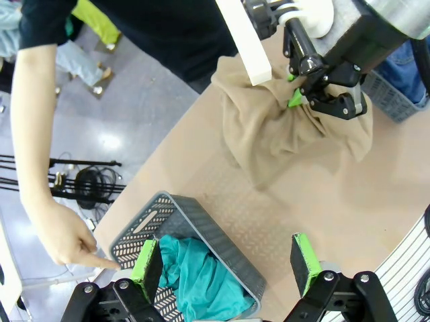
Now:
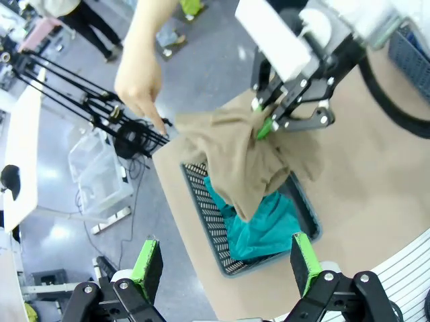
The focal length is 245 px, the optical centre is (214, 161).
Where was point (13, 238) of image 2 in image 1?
[19, 308]
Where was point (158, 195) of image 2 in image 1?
hidden
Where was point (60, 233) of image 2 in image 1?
[57, 293]
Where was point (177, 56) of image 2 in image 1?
[108, 90]
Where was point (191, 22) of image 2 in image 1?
[113, 51]
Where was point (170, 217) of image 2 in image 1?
hidden
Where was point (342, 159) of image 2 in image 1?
[275, 203]
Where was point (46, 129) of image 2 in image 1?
[12, 195]
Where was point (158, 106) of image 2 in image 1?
[103, 149]
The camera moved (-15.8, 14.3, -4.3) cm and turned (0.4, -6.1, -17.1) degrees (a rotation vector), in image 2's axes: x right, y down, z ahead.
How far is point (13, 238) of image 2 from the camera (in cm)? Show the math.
In image 1: (19, 308)
Lens distortion: too large to triangulate
Depth ≈ 262.7 cm
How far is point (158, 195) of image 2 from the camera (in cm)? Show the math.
In image 1: hidden, so can't triangulate
Depth ≈ 174.7 cm
